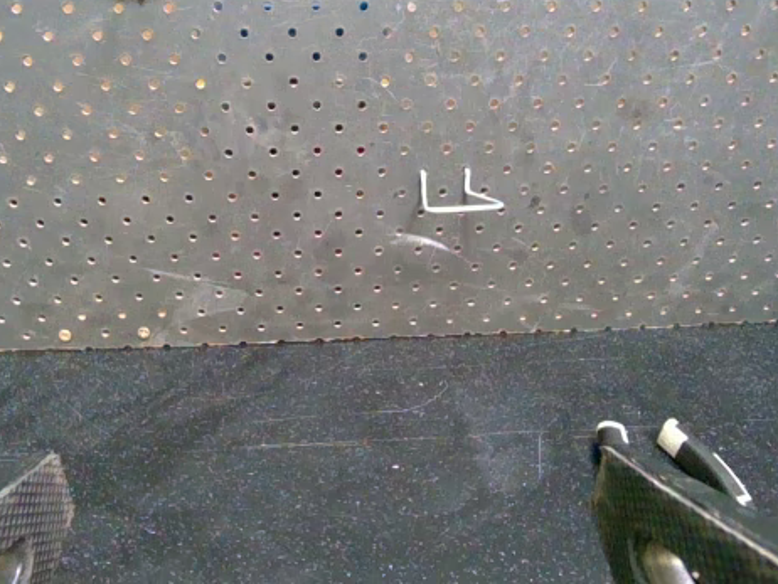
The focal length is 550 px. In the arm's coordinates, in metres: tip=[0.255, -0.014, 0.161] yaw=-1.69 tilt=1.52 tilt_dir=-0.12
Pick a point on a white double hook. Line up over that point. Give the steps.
White double hook: at (494, 204)
Where the gripper would land: below the image
Gap right in the image ≈ 0.095 m
Gap up in the image ≈ 0.259 m
Image right, in the arm's axes = (cos(yaw), sin(yaw)) = (cos(-1.69), sin(-1.69)) = (-0.119, -0.993)
Image up, in the arm's axes = (-sin(yaw), cos(yaw)) = (0.993, -0.119)
Move = gap right · image right + gap up · image up = 0.095 · (-0.119, -0.993) + 0.259 · (0.993, -0.119) = (0.246, -0.125) m
New position = tip + move = (0.255, -0.014) + (0.246, -0.125) = (0.501, -0.139) m
Length of the move = √(0.246² + (-0.125)²) = 0.276 m
Lined up already (within 0.02 m)? 0.276 ≥ 0.02, so no
